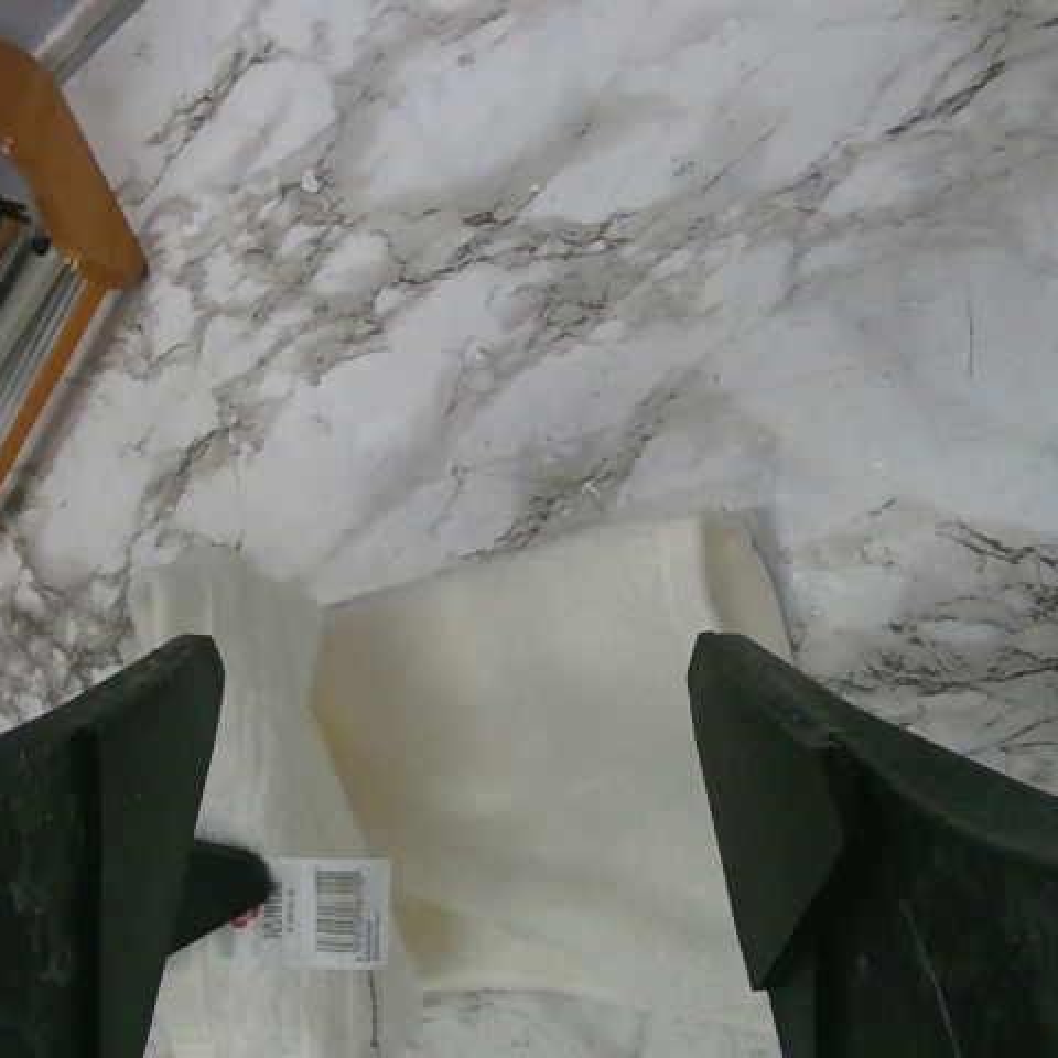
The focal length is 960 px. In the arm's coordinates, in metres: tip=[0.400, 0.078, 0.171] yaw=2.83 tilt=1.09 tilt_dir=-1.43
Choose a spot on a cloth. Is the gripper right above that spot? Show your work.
Cloth: pixel (503, 671)
Spot straight below the gripper: (826, 618)
Gap right in the image ≈ -0.116 m
Gap up in the image ≈ -0.021 m
Image right, in the arm's axes = (cos(yaw), sin(yaw)) = (cos(2.83), sin(2.83)) = (-0.952, 0.307)
Image up, in the arm's axes = (-sin(yaw), cos(yaw)) = (-0.307, -0.952)
Move = gap right × image right + gap up × image up = -0.116 × (-0.952, 0.307) + (-0.021) × (-0.307, -0.952) = (0.117, -0.016) m
New position = tip + move = (0.400, 0.078) + (0.117, -0.016) = (0.517, 0.062) m
Length of the move = √(0.117² + (-0.016)²) = 0.118 m
Lined up (within 0.02 m)? 0.118 ≥ 0.02, so no
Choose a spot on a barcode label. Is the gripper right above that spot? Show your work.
Barcode label: pixel (316, 926)
Spot straight below the gripper: (826, 618)
Gap right in the image ≈ -0.099 m
Gap up in the image ≈ -0.079 m
Image right, in the arm's axes = (cos(yaw), sin(yaw)) = (cos(2.83), sin(2.83)) = (-0.952, 0.307)
Image up, in the arm's axes = (-sin(yaw), cos(yaw)) = (-0.307, -0.952)
Move = gap right × image right + gap up × image up = -0.099 × (-0.952, 0.307) + (-0.079) × (-0.307, -0.952) = (0.119, 0.045) m
New position = tip + move = (0.400, 0.078) + (0.119, 0.045) = (0.519, 0.123) m
Length of the move = √(0.119² + 0.045²) = 0.127 m
Lined up (within 0.02 m)? 0.127 ≥ 0.02, so no
